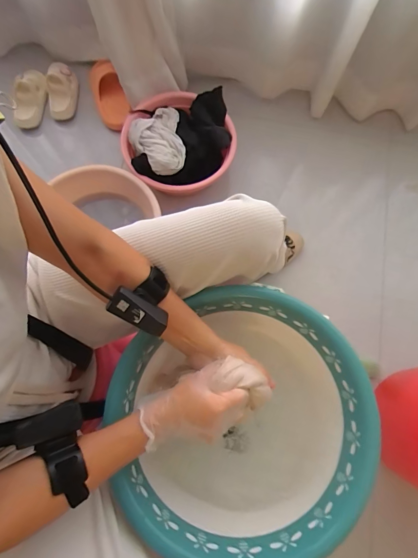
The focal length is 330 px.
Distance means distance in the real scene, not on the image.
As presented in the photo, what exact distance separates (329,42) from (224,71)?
0.300m

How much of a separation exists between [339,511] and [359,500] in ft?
0.101

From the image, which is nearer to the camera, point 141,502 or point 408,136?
point 141,502

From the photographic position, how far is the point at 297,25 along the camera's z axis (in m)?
0.845

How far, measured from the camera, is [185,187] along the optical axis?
0.845 metres

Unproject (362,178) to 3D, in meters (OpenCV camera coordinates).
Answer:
(0.506, -0.330, 1.089)

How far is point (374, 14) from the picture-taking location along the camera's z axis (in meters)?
0.810

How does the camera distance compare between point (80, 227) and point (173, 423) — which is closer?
point (80, 227)

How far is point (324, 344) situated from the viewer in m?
0.503

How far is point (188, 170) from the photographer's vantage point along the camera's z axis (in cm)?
84.7

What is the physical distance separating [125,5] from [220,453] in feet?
3.093

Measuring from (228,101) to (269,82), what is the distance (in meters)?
0.134

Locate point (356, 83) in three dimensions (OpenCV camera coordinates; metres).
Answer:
(0.435, -0.576, 0.972)

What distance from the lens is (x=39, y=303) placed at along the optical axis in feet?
1.515

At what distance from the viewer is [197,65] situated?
100.6cm

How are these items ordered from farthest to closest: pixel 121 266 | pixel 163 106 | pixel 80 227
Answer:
pixel 163 106
pixel 121 266
pixel 80 227

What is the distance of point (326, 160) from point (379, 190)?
0.201 metres

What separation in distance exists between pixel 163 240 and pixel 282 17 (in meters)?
0.754

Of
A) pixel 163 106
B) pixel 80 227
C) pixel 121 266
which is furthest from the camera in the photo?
pixel 163 106

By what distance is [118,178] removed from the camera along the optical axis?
2.798 feet

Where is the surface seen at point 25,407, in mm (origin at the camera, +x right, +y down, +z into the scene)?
(-226, 157, 406)

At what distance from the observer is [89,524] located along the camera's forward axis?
15.90 inches

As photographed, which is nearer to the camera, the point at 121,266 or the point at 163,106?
the point at 121,266
